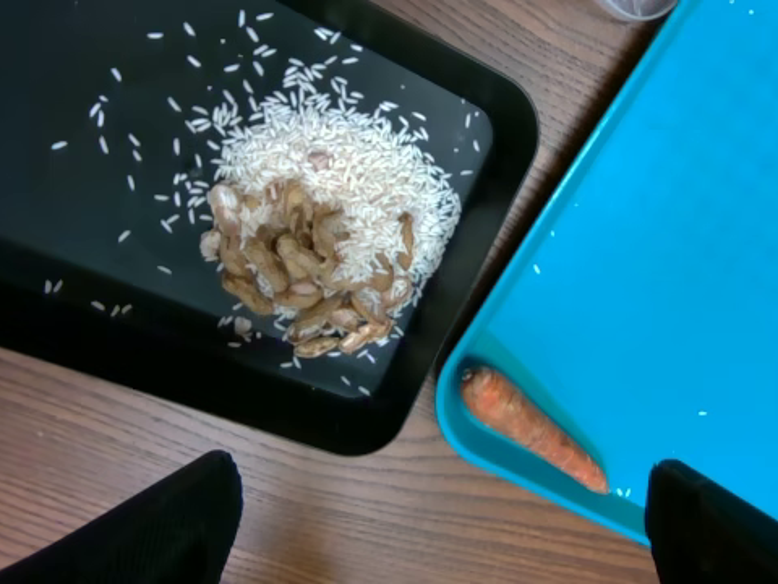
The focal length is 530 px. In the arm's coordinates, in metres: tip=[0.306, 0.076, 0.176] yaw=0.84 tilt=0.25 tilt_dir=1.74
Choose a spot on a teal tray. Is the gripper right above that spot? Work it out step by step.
Teal tray: pixel (720, 318)
Going straight down, the gripper lands at: (389, 274)
Gap right in the picture ≈ 0.191 m
Gap up in the picture ≈ -0.035 m
Picture right, in the arm's axes = (cos(yaw), sin(yaw)) = (cos(0.84), sin(0.84)) = (0.667, 0.745)
Picture up, in the arm's axes = (-sin(yaw), cos(yaw)) = (-0.745, 0.667)
Move = gap right × picture right + gap up × picture up = 0.191 × (0.667, 0.745) + (-0.035) × (-0.745, 0.667) = (0.153, 0.119) m
New position = tip + move = (0.306, 0.076) + (0.153, 0.119) = (0.459, 0.195) m
Length of the move = √(0.153² + 0.119²) = 0.194 m
Lined up (within 0.02 m)? 0.194 ≥ 0.02, so no
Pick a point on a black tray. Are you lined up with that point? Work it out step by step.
Black tray: pixel (31, 210)
Going straight down, the gripper lands at: (389, 274)
Gap right in the picture ≈ -0.161 m
Gap up in the picture ≈ 0.031 m
Picture right, in the arm's axes = (cos(yaw), sin(yaw)) = (cos(0.84), sin(0.84)) = (0.667, 0.745)
Picture up, in the arm's axes = (-sin(yaw), cos(yaw)) = (-0.745, 0.667)
Move = gap right × picture right + gap up × picture up = -0.161 × (0.667, 0.745) + 0.031 × (-0.745, 0.667) = (-0.130, -0.099) m
New position = tip + move = (0.306, 0.076) + (-0.130, -0.099) = (0.176, -0.023) m
Length of the move = √((-0.130)² + (-0.099)²) = 0.163 m
Lined up (within 0.02 m)? 0.163 ≥ 0.02, so no
